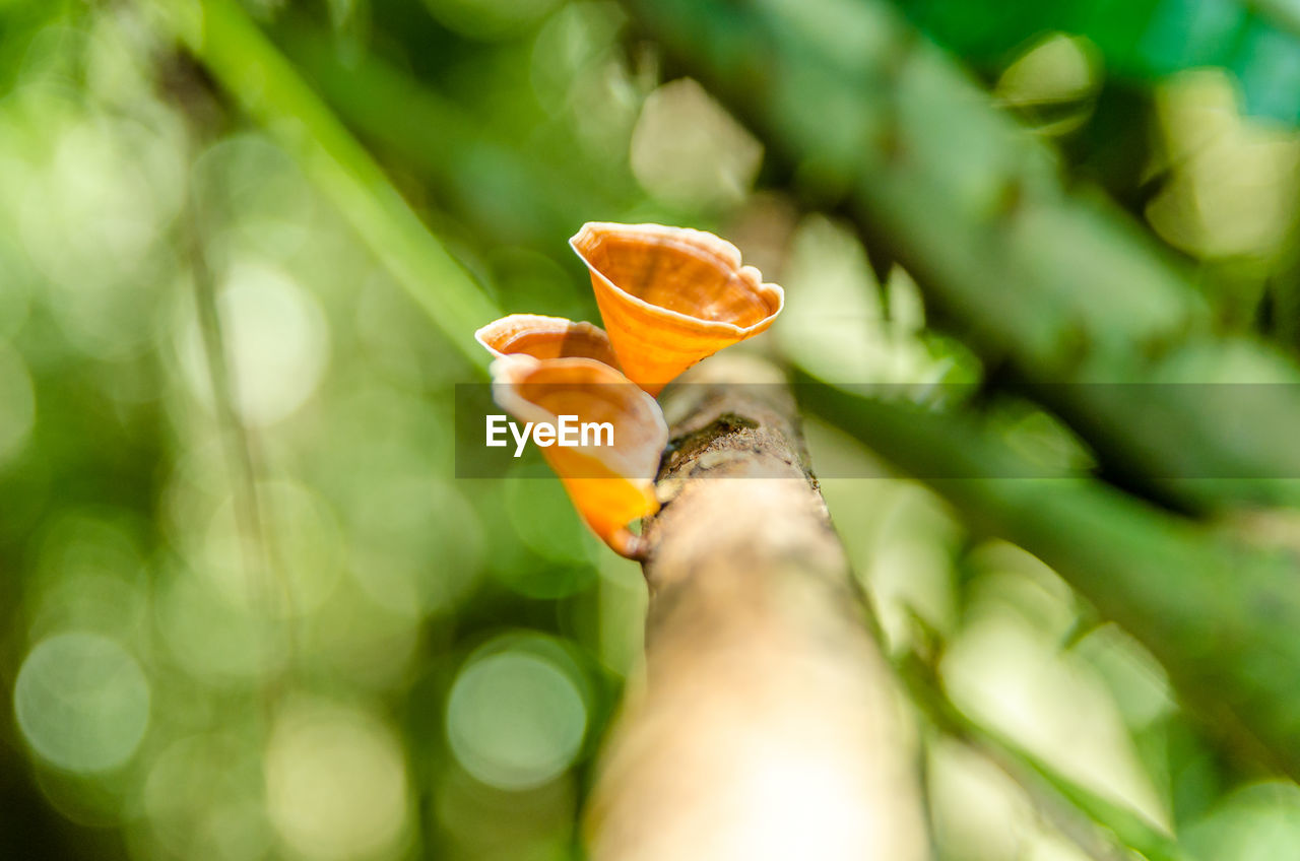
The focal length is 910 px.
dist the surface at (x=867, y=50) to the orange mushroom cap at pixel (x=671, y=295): 114 millimeters
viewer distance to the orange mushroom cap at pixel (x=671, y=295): 168 millimeters
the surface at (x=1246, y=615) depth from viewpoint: 204 millimeters
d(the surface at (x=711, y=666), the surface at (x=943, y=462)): 176 millimeters
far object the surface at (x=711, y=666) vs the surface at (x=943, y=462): The surface at (x=943, y=462)
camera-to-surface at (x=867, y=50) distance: 237 millimeters
